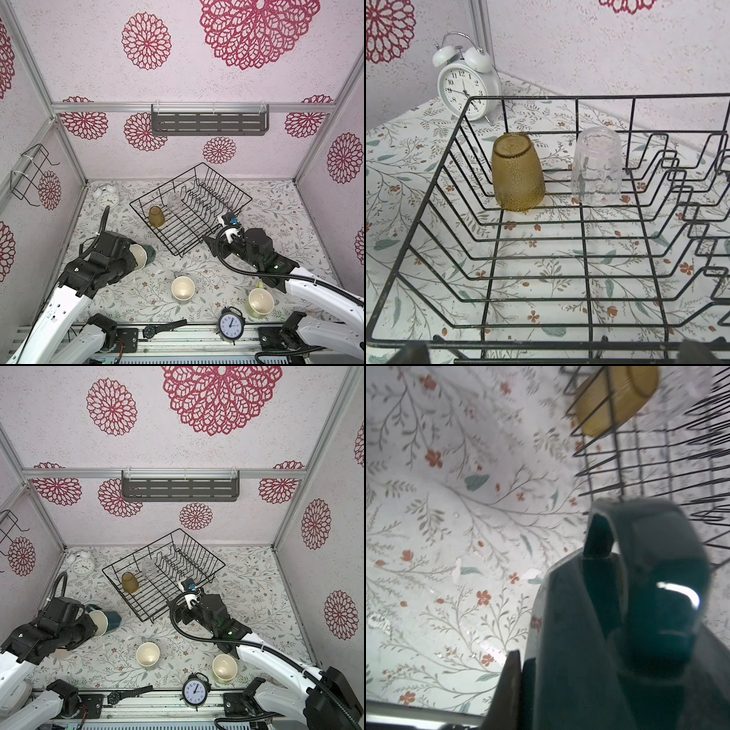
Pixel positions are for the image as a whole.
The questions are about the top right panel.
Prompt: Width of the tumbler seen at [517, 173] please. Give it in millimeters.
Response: Around 65 millimeters

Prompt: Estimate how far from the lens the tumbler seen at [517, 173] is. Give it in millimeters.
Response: Around 374 millimeters

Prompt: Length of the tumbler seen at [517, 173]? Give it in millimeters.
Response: Around 101 millimeters

